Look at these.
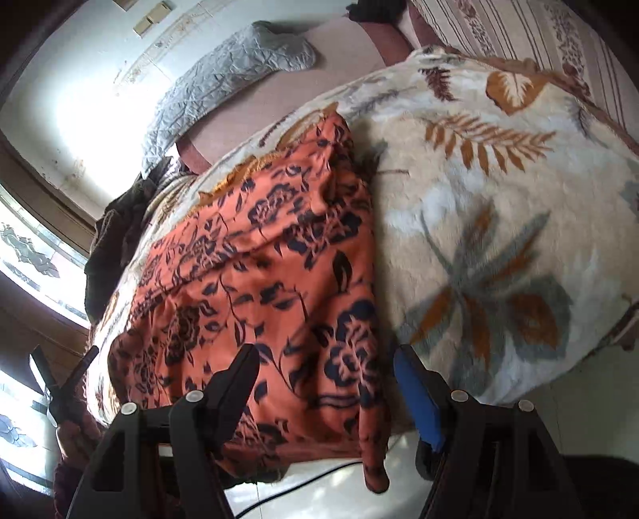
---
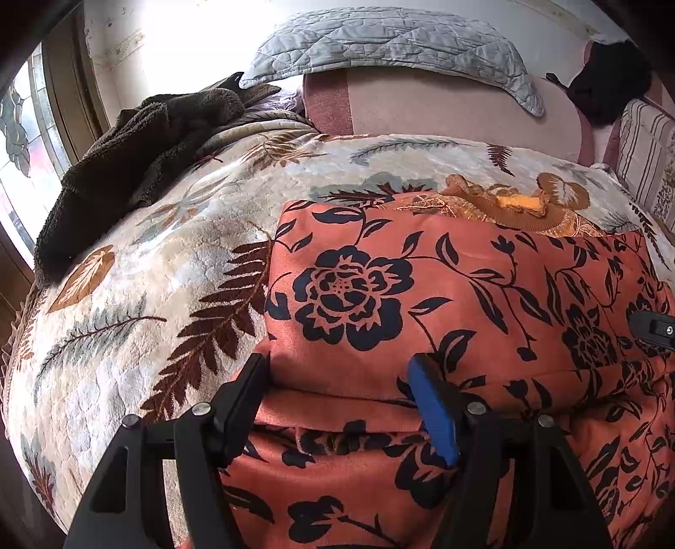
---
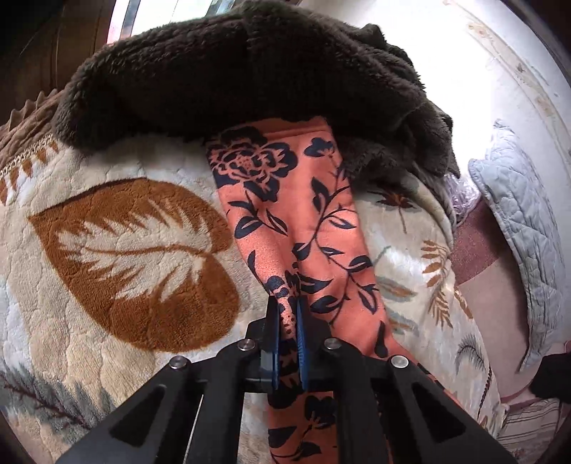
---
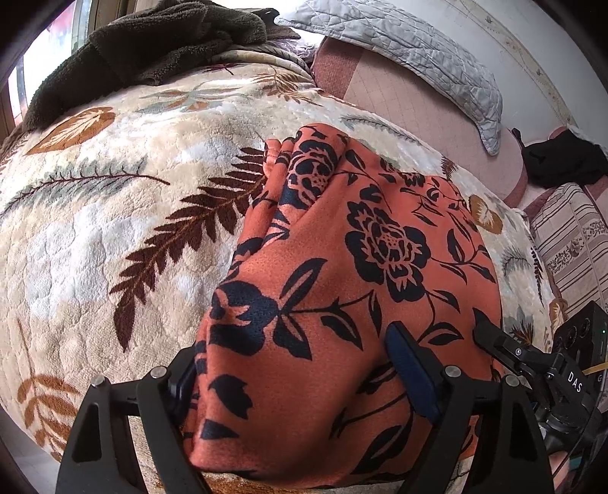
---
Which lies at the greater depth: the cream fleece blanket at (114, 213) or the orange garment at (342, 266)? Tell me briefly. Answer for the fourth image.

The cream fleece blanket sits farther back.

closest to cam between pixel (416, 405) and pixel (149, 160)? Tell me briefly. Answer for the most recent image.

That's pixel (416, 405).

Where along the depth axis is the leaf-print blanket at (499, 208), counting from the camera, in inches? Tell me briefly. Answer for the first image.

The leaf-print blanket at (499, 208) sits about 5.8 inches away.

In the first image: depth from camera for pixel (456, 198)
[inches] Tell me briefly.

I'd say 6.7 inches.

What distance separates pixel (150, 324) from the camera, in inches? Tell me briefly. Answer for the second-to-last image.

Somewhere near 3.6 inches.

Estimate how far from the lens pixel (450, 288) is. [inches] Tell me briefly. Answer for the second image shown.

Pixel (450, 288) sits about 5.6 inches away.

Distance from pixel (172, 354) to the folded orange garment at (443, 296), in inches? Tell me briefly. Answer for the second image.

It's about 7.1 inches.

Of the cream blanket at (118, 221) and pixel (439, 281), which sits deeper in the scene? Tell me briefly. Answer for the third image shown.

The farther one is pixel (439, 281).

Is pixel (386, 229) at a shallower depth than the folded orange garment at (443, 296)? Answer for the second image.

No.

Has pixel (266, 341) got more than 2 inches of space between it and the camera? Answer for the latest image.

Yes.

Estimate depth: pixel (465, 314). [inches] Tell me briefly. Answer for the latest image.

The camera is 5.0 inches from pixel (465, 314).

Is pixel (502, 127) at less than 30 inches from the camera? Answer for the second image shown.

Yes.

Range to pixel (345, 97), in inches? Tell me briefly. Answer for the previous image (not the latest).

I'd estimate 6.2 inches.

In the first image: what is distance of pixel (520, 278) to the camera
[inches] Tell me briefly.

Pixel (520, 278) sits about 4.9 inches away.

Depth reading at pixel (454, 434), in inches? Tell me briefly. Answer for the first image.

It's 2.2 inches away.

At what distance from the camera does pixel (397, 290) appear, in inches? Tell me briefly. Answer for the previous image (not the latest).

Maybe 7.6 inches.

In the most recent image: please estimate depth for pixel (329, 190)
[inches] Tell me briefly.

It's roughly 5.2 inches from the lens.

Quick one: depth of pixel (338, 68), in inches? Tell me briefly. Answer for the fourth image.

About 16.2 inches.

